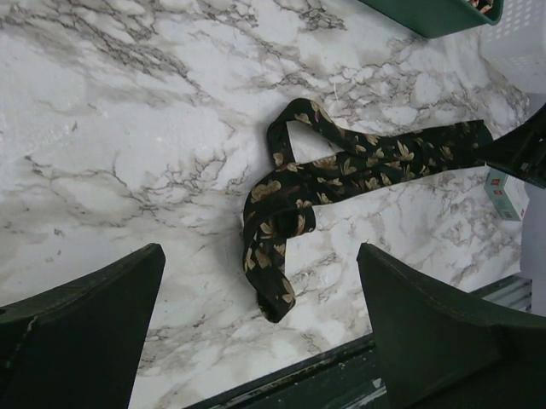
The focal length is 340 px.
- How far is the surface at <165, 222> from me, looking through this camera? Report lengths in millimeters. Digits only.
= 278
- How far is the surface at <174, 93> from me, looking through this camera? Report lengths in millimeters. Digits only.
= 275
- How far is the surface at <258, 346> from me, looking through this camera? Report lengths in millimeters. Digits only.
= 341
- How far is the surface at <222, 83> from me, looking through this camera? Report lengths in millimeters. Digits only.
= 298
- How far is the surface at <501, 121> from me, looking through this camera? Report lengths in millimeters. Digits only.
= 627
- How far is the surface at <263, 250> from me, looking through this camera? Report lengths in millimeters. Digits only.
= 321
